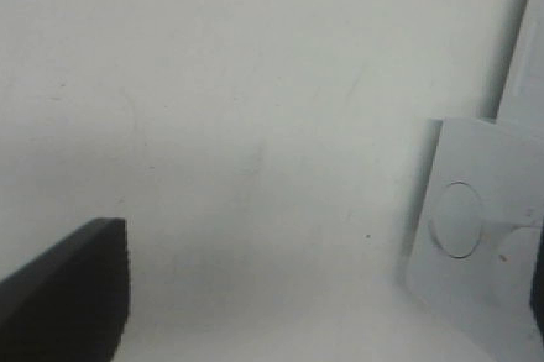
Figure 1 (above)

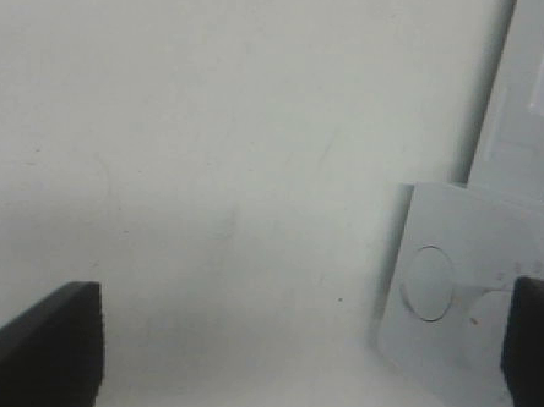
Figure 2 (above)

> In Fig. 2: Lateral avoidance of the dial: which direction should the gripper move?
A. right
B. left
B
